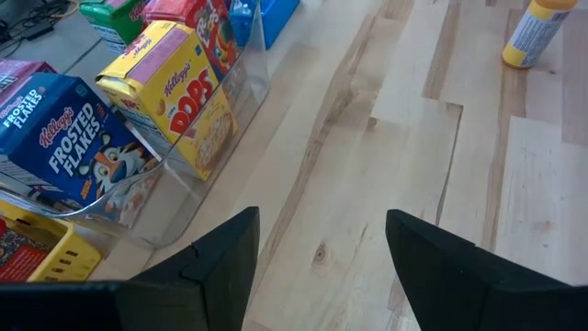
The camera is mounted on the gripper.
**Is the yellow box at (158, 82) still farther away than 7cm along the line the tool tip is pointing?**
yes

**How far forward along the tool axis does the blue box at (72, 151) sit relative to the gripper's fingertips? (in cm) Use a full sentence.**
Looking down the gripper's axis, the fingertips are behind the blue box at (72, 151) by 10.7cm.

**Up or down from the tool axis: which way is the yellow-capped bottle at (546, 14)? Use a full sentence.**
In the tool frame, pointing straight at the yellow-capped bottle at (546, 14) requires the gripper to move up.

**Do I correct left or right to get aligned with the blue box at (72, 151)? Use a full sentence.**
To line up with the blue box at (72, 151), the gripper must shift left.

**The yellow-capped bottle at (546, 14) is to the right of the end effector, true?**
yes

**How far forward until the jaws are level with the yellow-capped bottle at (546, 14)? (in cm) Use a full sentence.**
Projected onto the approach axis, the distance from the fingertips to the yellow-capped bottle at (546, 14) comes to 21.3cm.

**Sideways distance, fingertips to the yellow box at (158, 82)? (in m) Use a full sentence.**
The left/right gap between the gripper fingers and the yellow box at (158, 82) measures 0.107m left.

